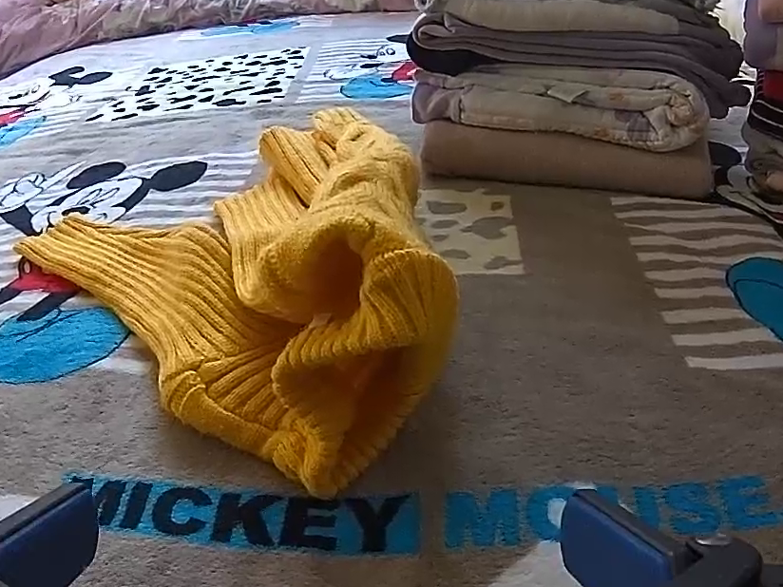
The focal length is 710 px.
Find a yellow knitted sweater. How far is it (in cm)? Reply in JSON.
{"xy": [303, 264], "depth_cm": 28.5}
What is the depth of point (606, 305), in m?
0.41
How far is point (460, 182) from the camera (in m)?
0.57
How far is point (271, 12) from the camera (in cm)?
129.8
